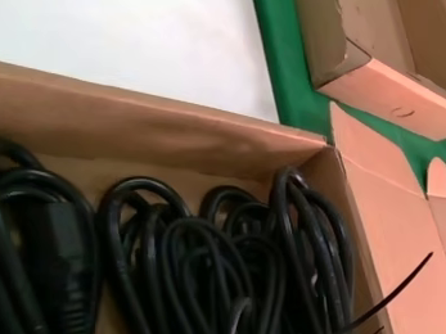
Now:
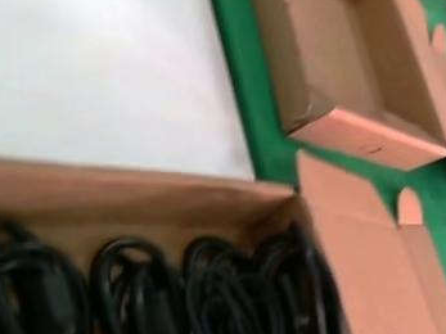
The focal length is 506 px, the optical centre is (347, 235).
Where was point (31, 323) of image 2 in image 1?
[33, 258]
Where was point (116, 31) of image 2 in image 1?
out of view
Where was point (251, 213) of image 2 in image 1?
[278, 162]
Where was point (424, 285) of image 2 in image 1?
out of view
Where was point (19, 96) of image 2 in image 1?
[30, 12]
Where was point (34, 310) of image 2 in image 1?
[36, 244]
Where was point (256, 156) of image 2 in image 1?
[283, 107]
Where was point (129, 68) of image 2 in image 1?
out of view
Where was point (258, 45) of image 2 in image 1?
out of view
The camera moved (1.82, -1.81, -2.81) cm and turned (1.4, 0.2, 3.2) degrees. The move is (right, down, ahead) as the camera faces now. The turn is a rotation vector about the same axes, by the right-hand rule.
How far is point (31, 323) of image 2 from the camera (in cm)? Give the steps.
In image 1: (33, 258)
Lens distortion: too large to triangulate
Depth ≈ 21.5 cm
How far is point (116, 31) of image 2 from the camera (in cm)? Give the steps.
In image 1: out of view, so can't triangulate
Depth ≈ 33.7 cm
